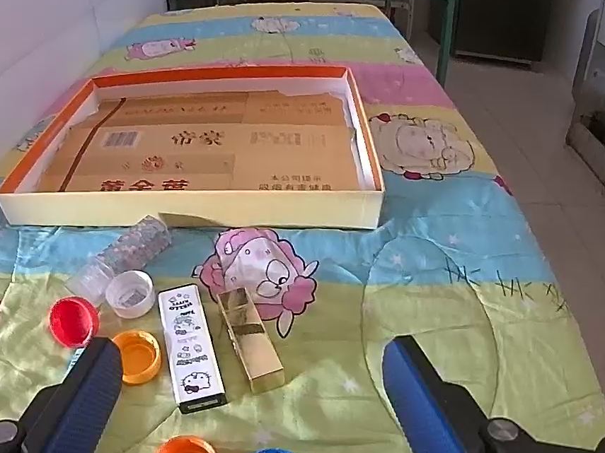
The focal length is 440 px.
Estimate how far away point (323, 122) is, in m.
0.410
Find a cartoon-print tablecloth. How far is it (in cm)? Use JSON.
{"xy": [437, 299], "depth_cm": 25.1}
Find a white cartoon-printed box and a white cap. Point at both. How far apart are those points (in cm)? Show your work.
White cartoon-printed box: pixel (194, 347), depth ≈ 22.6 cm
White cap: pixel (131, 292), depth ≈ 26.4 cm
Gap across the image ≈ 5.1 cm
Depth gap = 26.4 - 22.6 = 3.8 cm
Straight-line distance = sqrt(gap across the image^2 + depth gap^2) = sqrt(5.1^2 + 3.8^2) = 6.4 cm
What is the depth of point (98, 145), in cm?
39.7
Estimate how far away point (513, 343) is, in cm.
22.1
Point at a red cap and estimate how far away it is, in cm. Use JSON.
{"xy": [74, 321], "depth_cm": 24.2}
